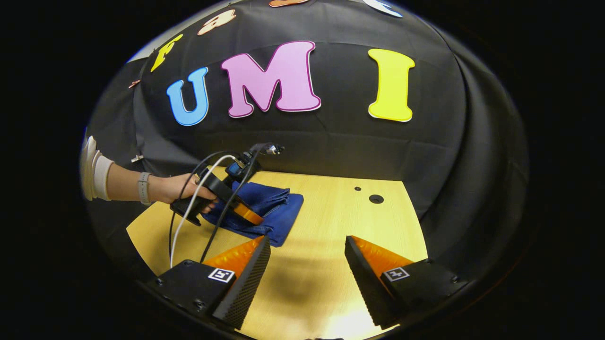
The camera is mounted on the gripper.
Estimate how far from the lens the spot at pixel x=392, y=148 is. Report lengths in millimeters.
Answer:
473 millimeters
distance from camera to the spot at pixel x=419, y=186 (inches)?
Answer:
20.1 inches
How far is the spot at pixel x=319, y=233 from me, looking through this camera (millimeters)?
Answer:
404 millimeters
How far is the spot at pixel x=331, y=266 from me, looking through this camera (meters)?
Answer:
0.301 meters
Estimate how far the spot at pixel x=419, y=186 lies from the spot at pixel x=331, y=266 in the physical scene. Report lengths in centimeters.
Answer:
52.3 centimeters
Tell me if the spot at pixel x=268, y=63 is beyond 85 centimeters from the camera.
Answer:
no
